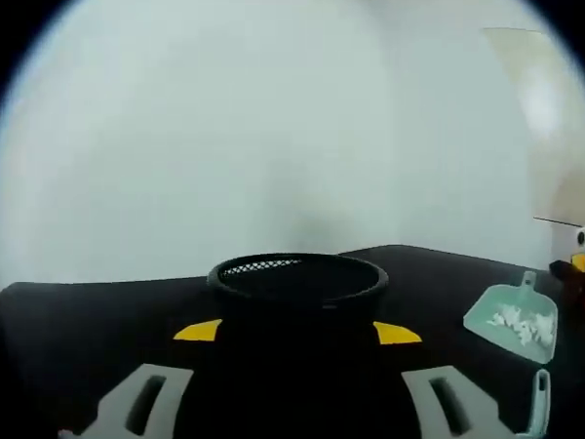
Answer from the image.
1. How far away from the viewer does pixel 275,177 sit? I need it in mm.
about 417 millimetres
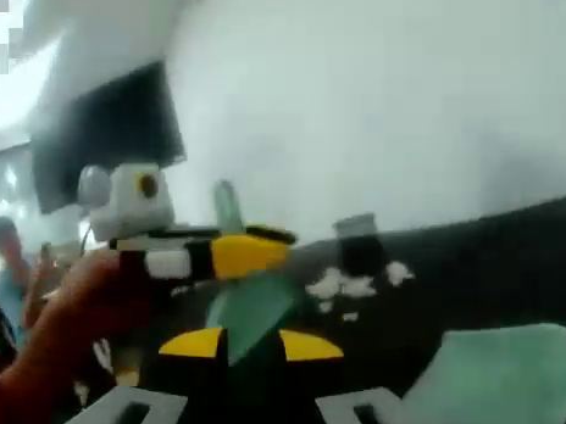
2. How far away from the viewer does the dark screen @ 106,138 sit? I need it in mm.
about 645 millimetres
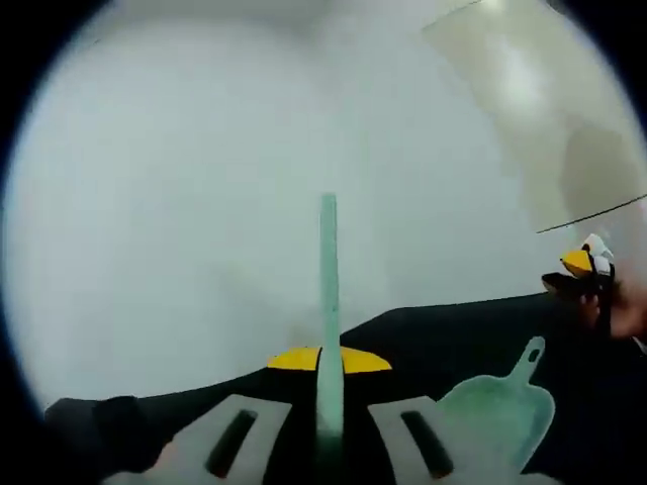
3. How far away from the viewer does the black tabletop @ 445,328 sit? I need it in mm.
about 405 millimetres
